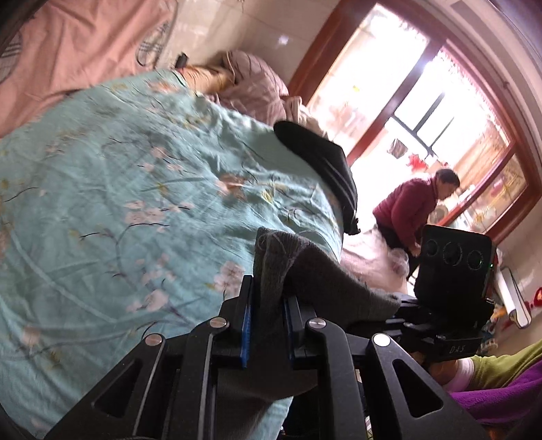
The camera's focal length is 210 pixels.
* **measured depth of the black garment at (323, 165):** 18.5 inches.
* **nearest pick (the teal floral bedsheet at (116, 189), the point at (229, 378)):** The point at (229, 378).
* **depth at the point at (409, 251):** 48.6 inches.
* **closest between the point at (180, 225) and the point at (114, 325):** The point at (114, 325).
